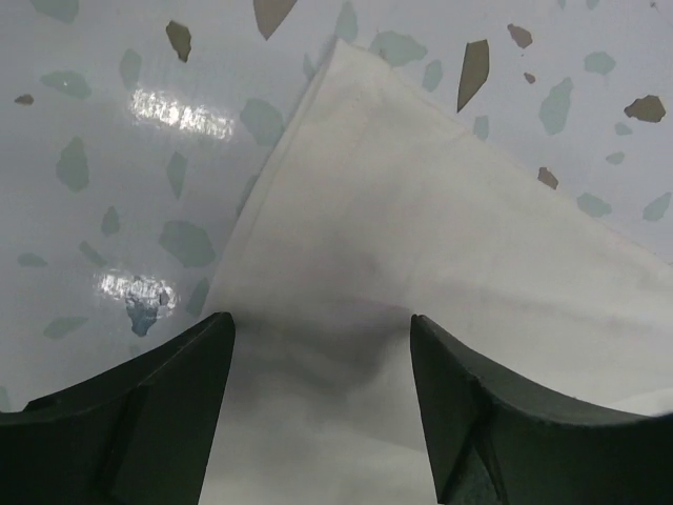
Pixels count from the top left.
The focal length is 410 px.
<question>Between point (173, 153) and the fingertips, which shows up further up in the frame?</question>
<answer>Point (173, 153).</answer>
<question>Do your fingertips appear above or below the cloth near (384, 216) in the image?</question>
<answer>Below.</answer>
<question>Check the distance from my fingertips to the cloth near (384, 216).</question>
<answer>4.6 cm.</answer>
